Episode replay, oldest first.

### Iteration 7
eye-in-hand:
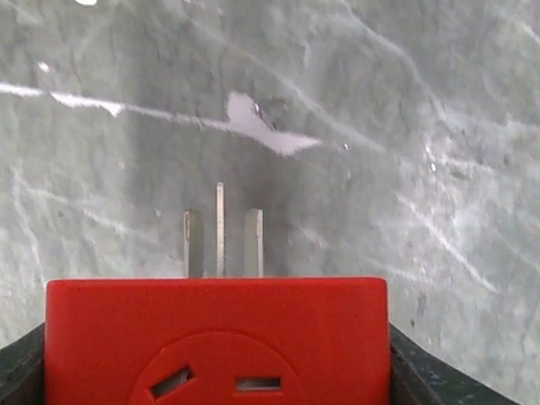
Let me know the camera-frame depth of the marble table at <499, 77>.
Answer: around 191 mm

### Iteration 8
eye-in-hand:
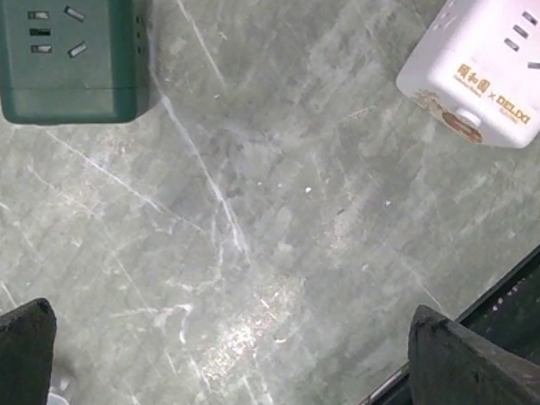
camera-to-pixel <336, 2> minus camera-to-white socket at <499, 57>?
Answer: around 48 mm
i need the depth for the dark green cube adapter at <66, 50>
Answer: around 242 mm
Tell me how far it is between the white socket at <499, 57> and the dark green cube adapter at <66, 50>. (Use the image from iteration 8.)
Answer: around 178 mm
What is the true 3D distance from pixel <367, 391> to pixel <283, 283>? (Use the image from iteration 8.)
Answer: around 86 mm
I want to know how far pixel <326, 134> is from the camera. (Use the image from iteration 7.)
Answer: around 195 mm
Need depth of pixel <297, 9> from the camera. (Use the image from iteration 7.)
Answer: around 186 mm
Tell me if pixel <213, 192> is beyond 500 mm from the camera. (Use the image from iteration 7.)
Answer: no
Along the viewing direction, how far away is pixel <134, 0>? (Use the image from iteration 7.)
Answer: around 185 mm
